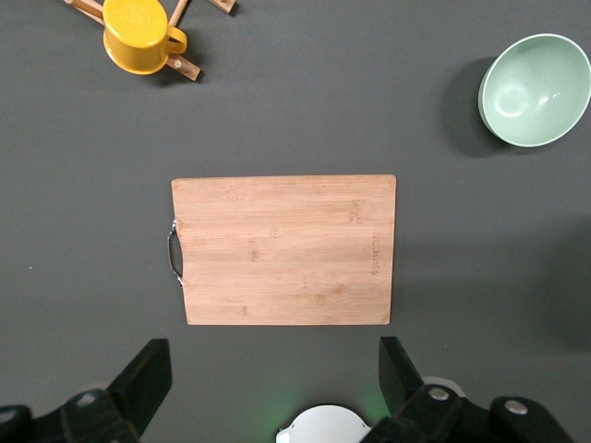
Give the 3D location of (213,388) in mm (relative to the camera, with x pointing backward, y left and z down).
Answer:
(-625, 148, 286)

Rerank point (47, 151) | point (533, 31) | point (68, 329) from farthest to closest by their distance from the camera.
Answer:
1. point (68, 329)
2. point (47, 151)
3. point (533, 31)

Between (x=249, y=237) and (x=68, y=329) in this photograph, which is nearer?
(x=249, y=237)

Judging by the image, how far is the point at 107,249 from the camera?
0.570 m

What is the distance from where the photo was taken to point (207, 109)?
516 mm

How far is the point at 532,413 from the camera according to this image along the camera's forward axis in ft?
0.305

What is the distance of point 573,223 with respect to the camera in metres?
0.538

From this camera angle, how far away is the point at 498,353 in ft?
1.943

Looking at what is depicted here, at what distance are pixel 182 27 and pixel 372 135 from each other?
1.003 ft

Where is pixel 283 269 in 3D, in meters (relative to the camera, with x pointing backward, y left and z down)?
(-0.561, 0.022, 0.070)

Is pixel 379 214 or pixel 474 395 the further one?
pixel 474 395

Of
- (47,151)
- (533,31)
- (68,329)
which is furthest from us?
(68,329)

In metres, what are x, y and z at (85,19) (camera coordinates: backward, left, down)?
(-0.492, 0.295, -0.286)

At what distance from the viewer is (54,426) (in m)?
0.100

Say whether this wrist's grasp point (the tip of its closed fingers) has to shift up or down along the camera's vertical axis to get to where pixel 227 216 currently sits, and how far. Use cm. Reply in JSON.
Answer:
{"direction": "up", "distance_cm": 7.6}

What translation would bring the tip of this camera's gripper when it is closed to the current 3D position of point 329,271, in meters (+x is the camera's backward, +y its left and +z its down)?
(-0.394, -0.058, 0.010)

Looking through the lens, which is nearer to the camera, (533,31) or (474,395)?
(533,31)

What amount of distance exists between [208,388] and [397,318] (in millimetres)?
349

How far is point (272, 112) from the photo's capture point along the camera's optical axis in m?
0.515

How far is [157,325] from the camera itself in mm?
599

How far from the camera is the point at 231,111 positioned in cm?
51.6

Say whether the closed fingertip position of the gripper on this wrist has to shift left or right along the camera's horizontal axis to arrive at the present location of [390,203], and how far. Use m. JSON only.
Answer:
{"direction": "right", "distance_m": 0.146}

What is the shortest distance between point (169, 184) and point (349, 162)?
27.3 cm

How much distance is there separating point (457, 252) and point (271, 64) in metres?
0.395

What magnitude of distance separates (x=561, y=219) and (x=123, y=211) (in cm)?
67.2

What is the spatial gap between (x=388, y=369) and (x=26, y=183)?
24.68 inches

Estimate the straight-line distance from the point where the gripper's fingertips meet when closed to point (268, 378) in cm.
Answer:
49.7
